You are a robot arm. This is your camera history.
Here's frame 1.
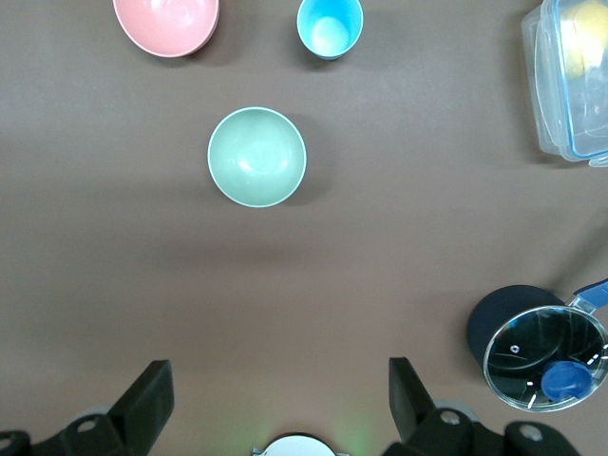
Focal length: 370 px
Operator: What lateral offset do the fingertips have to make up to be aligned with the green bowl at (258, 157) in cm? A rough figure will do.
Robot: left by 6
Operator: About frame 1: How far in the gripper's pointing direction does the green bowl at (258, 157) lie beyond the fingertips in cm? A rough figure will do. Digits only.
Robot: 40
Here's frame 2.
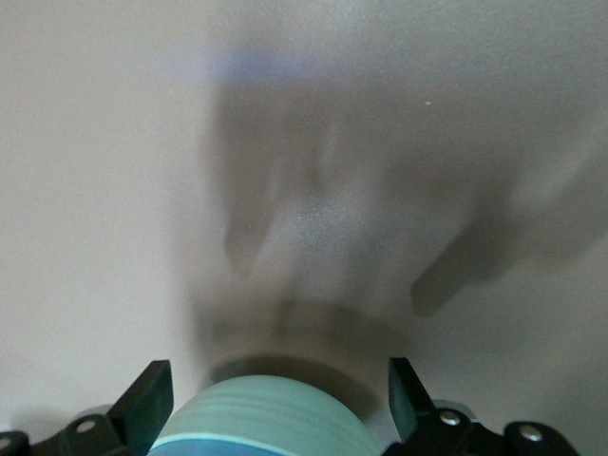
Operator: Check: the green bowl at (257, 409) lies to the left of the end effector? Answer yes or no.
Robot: yes
